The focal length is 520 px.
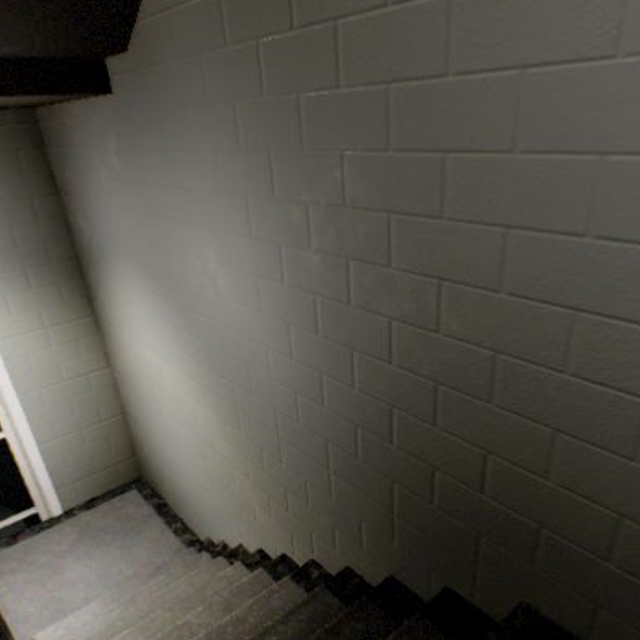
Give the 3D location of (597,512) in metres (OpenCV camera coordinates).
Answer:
(0.73, 0.51, 1.28)

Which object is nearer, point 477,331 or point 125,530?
point 477,331

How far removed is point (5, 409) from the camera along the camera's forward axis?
4479 mm

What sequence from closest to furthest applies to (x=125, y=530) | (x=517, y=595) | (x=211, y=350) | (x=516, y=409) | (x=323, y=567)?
(x=516, y=409) < (x=517, y=595) < (x=323, y=567) < (x=211, y=350) < (x=125, y=530)

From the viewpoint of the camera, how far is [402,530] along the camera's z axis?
198 centimetres

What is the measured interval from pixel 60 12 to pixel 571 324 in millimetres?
2306

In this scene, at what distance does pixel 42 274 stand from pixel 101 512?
2210 millimetres

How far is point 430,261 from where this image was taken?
152 cm

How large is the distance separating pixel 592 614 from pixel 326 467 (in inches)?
48.0

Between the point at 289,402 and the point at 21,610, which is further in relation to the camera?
the point at 21,610

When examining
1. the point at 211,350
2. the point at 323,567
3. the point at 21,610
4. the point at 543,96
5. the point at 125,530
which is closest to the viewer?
the point at 543,96

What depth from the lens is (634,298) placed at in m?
1.10

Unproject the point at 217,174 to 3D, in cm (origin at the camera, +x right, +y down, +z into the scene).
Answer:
(-43, -60, 233)

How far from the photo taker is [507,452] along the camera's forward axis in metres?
1.46

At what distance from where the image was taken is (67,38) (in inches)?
96.2

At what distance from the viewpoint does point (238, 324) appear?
258 cm

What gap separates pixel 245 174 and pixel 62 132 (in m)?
2.29

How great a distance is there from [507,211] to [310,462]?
1.55m

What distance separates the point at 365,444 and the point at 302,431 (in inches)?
18.0

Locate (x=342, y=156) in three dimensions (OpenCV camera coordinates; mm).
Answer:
(74, -495, 1697)

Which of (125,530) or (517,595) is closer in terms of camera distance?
(517,595)

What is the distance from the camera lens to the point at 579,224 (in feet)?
3.80

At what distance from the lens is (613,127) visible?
107 cm
